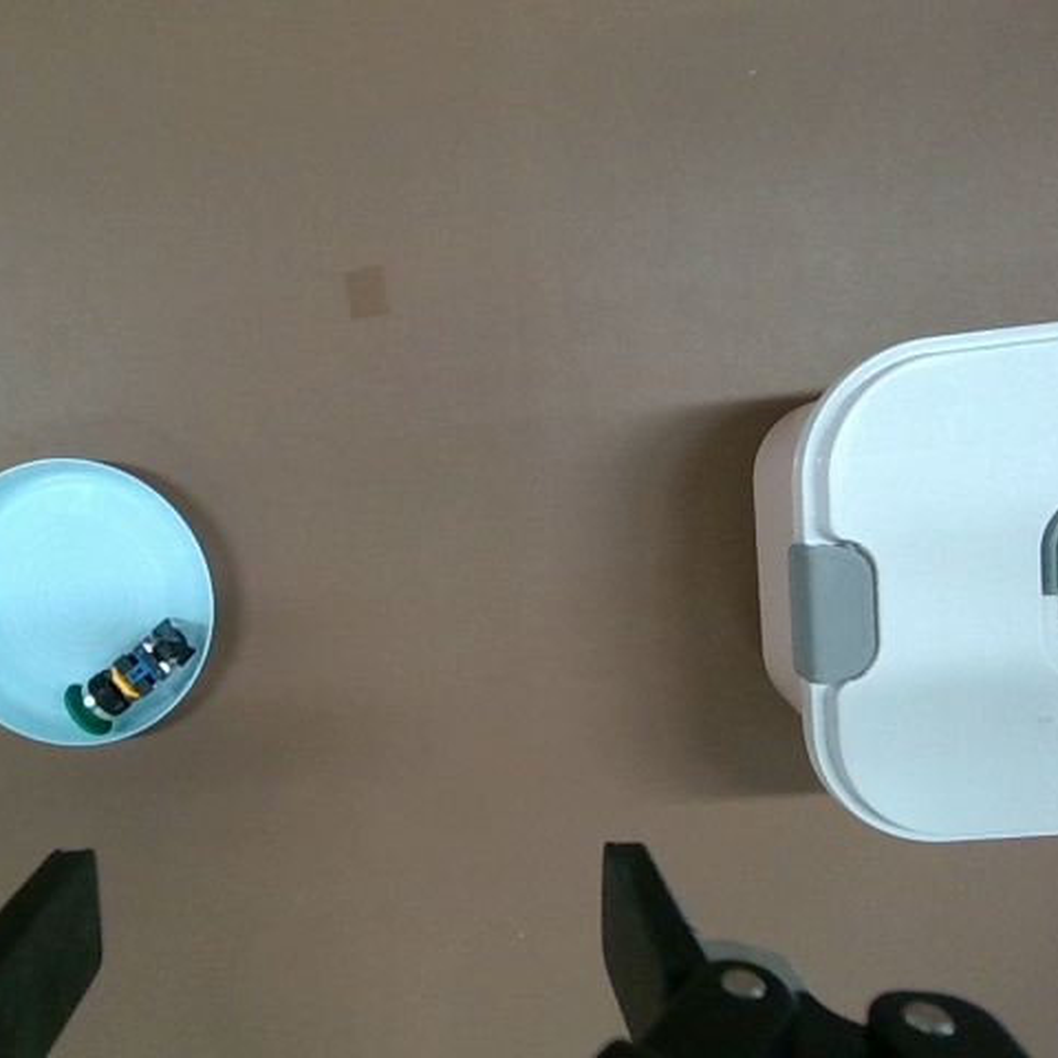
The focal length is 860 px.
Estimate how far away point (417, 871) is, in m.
0.57
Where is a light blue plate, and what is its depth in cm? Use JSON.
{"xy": [62, 560], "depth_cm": 55.2}
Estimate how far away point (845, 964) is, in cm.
56.5
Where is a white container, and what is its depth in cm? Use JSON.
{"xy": [935, 497], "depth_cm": 38.1}
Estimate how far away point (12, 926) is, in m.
0.12
